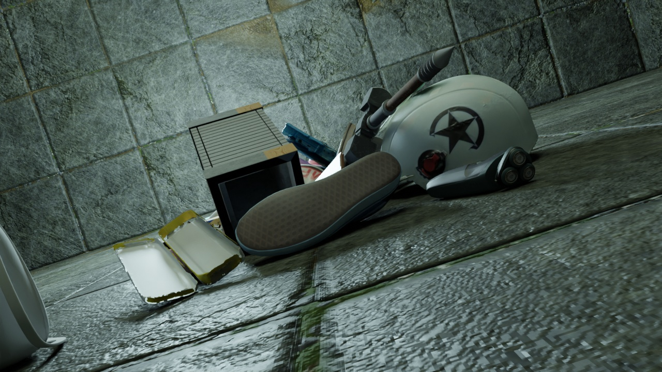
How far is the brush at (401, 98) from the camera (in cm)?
84.7
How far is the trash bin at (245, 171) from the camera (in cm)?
84.2
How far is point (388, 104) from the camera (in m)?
0.684
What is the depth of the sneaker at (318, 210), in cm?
64.7
